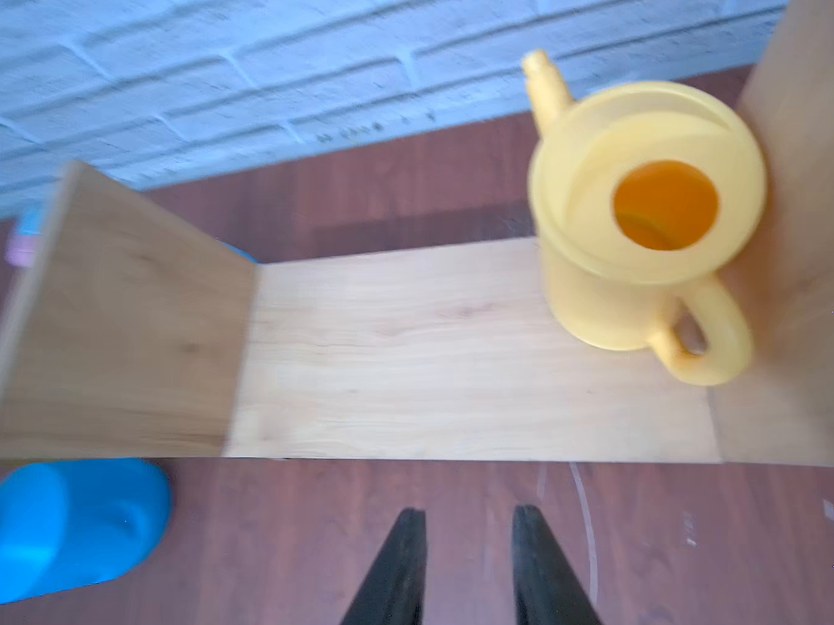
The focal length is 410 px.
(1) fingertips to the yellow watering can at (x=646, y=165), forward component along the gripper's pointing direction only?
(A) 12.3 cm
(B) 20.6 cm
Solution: (A) 12.3 cm
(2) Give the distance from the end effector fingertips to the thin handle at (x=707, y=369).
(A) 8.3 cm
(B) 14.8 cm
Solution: (B) 14.8 cm
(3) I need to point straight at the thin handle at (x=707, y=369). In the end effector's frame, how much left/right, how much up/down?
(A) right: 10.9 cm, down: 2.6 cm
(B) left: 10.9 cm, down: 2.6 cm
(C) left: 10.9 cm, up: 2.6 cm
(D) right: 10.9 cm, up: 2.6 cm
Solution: (A) right: 10.9 cm, down: 2.6 cm
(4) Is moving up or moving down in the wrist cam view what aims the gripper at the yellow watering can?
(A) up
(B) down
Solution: (A) up
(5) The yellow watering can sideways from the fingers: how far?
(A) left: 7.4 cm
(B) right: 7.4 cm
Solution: (B) right: 7.4 cm
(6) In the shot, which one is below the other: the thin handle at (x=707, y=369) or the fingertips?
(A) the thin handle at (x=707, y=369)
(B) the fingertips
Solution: (B) the fingertips
